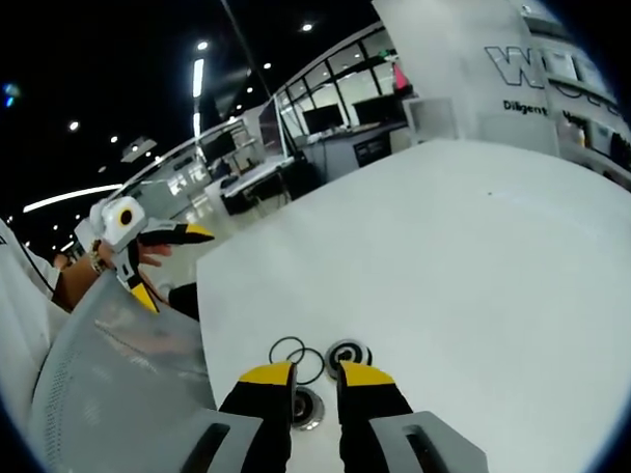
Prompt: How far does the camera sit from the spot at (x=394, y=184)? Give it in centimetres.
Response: 53.7

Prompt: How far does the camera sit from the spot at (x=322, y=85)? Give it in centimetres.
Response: 367.9

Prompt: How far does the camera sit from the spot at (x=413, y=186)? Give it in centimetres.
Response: 49.2

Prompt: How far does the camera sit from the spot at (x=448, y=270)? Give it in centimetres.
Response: 23.9

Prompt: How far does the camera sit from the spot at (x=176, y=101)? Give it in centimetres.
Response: 287.7

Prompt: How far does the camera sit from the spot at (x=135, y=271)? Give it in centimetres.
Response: 22.6

